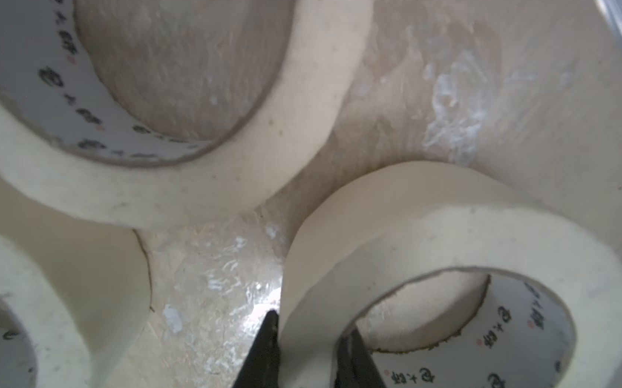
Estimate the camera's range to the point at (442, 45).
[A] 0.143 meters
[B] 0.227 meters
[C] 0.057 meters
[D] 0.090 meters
[D] 0.090 meters
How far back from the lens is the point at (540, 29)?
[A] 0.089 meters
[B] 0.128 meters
[A] 0.089 meters
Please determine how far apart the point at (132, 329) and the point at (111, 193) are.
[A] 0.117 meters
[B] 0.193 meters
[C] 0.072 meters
[C] 0.072 meters
